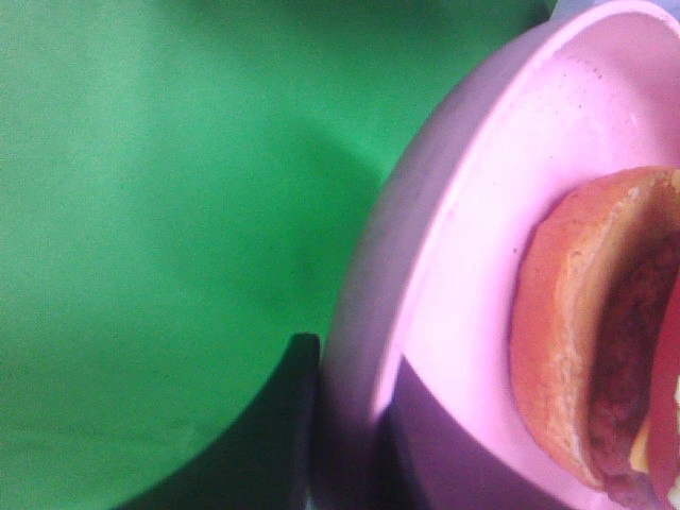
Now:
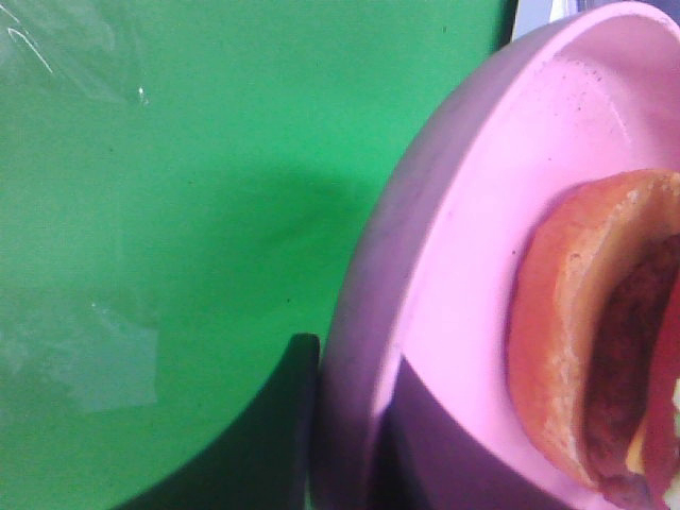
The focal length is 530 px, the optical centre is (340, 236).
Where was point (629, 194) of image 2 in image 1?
moved
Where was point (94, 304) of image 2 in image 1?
out of view
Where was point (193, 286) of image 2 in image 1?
out of view
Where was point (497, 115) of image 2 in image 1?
moved
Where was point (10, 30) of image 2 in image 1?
out of view
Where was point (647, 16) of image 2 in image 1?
moved
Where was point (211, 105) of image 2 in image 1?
out of view
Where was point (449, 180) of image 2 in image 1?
moved
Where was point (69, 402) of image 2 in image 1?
out of view
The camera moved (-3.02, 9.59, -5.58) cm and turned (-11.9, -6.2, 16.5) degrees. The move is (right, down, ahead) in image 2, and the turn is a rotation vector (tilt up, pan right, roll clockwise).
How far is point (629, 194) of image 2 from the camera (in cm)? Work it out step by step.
Same point in image 1: it moved, so can't triangulate
Estimated depth: about 14.8 cm
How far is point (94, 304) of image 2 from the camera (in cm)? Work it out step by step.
Same point in image 1: out of view, so can't triangulate
Estimated depth: about 23.2 cm
